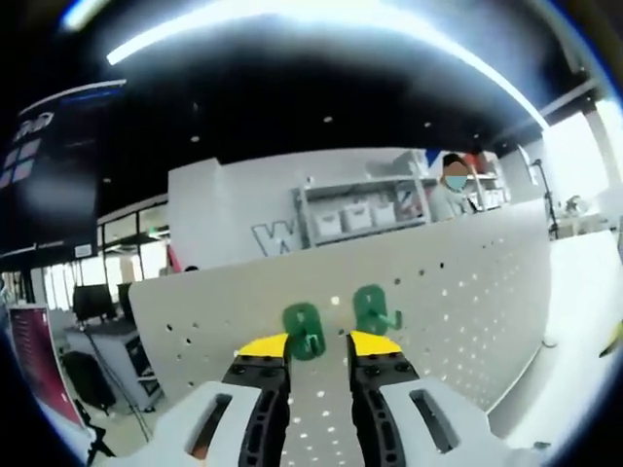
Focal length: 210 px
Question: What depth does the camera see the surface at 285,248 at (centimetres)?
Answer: 254 centimetres

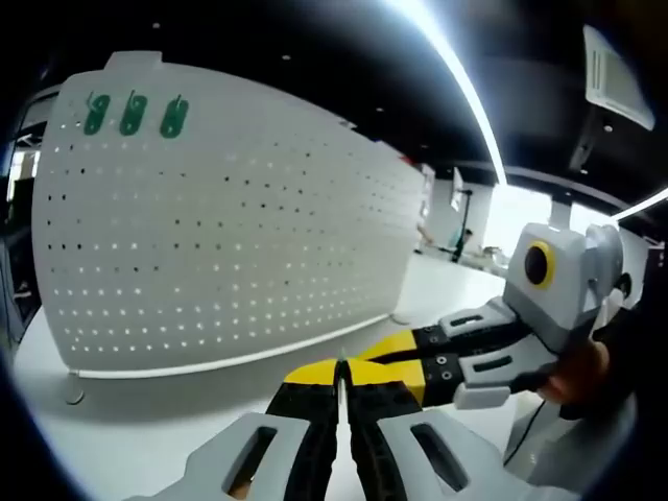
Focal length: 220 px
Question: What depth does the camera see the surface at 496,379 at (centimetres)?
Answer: 8 centimetres

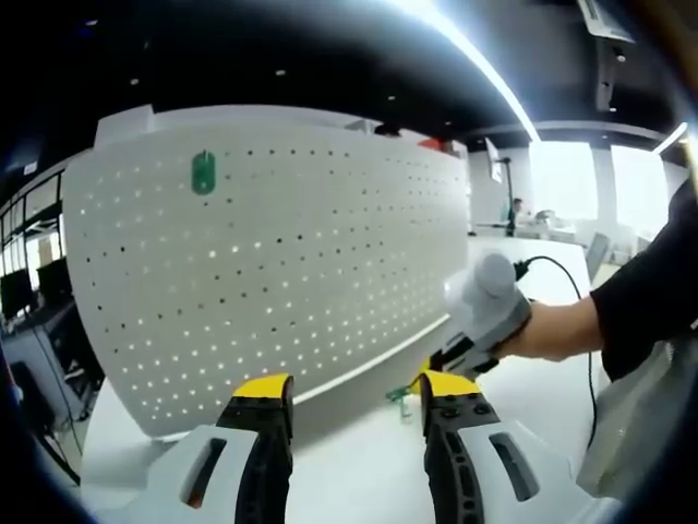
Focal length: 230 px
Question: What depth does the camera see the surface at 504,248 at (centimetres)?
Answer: 119 centimetres

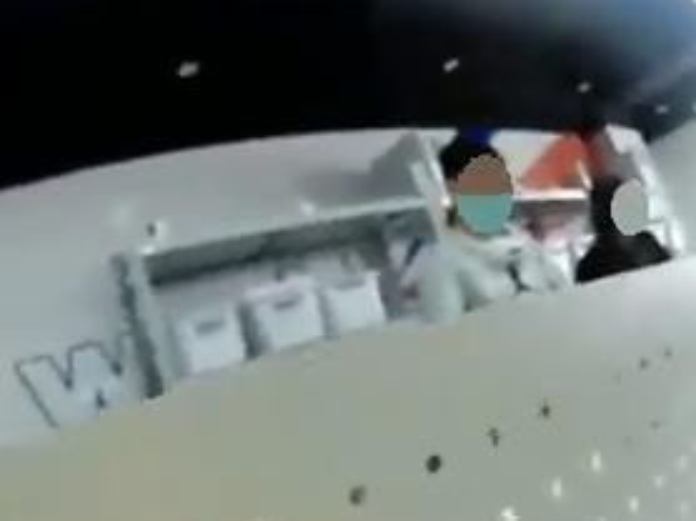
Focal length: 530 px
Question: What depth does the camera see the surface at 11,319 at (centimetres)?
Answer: 213 centimetres

